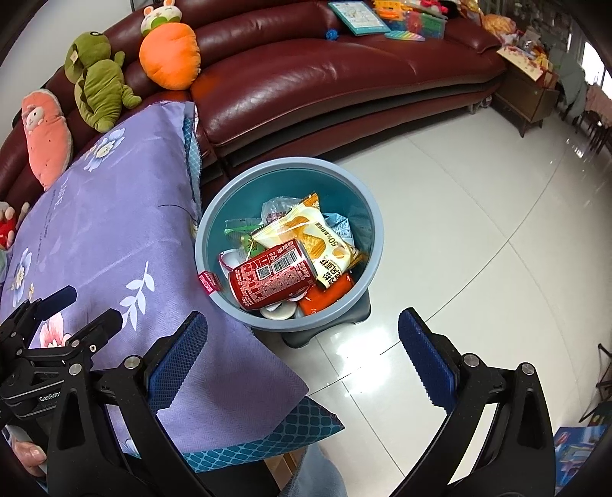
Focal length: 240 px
distance the surface at (258, 68) to the red can near (274, 279): 67.3 cm
the yellow snack bag near (318, 241) vs the red can near (274, 279) depth delta: 4.8 cm
camera range gap the pale tiled floor near (459, 229) over the surface at (326, 216): 35.9 cm
the blue bin near (290, 245) depth value: 26.4 cm
the blue bin near (290, 245) / the yellow snack bag near (318, 241) distance: 4.8 cm
